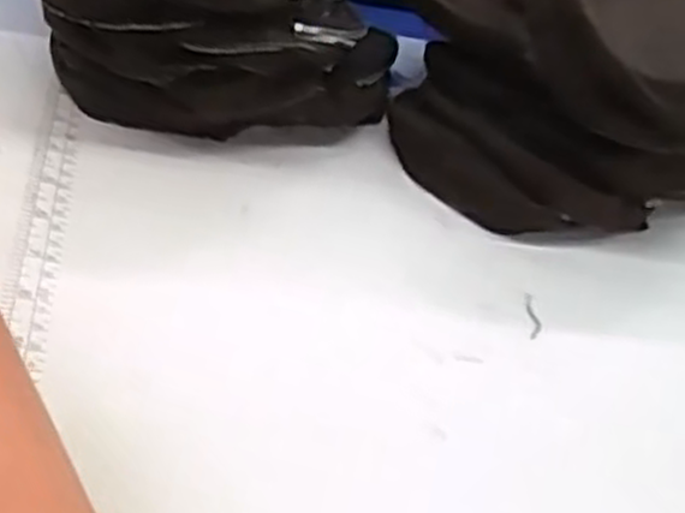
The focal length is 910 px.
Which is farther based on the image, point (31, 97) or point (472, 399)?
point (31, 97)

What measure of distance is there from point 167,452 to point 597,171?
0.888 ft

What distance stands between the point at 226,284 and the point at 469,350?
0.110 m

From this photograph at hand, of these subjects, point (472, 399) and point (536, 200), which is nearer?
point (472, 399)

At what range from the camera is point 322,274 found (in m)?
0.429

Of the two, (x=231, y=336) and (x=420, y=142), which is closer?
(x=231, y=336)

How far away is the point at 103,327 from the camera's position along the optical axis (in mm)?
371

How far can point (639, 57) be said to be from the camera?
47.7cm

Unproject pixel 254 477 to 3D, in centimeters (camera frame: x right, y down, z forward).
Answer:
(-3.5, 8.6, 36.2)

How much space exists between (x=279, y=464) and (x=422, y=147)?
0.670ft

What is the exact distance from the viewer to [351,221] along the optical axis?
45.9 cm

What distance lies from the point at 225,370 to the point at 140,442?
0.048 m

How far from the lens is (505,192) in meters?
0.478

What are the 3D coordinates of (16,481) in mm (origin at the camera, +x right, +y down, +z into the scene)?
(-84, 58, 228)

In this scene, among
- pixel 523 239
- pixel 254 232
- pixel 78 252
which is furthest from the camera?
pixel 523 239

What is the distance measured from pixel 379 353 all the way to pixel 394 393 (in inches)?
0.78

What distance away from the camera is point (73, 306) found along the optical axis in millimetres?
370

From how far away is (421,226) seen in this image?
1.545 ft

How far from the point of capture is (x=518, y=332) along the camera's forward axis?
434 millimetres

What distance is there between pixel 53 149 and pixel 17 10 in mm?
135

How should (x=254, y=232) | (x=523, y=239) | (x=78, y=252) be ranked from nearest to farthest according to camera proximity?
(x=78, y=252), (x=254, y=232), (x=523, y=239)

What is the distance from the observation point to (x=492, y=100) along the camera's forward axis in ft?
1.622

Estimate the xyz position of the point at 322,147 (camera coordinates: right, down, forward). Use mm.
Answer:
(-12, -60, 497)
